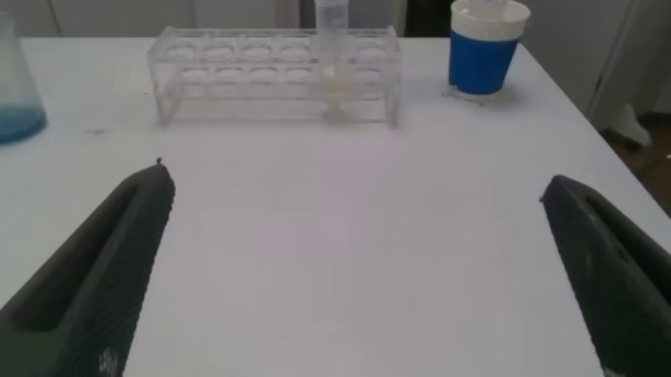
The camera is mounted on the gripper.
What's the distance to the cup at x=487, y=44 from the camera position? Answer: 49.8 cm
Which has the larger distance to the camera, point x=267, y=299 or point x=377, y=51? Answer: point x=377, y=51
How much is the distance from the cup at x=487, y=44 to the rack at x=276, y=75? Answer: 21.4 cm
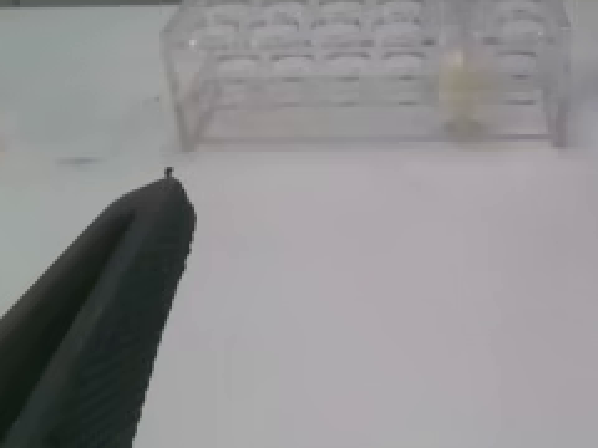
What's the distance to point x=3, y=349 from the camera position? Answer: 9.2 cm
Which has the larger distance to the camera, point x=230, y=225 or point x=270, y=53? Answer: point x=270, y=53
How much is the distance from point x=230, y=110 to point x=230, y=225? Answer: 11.2 cm
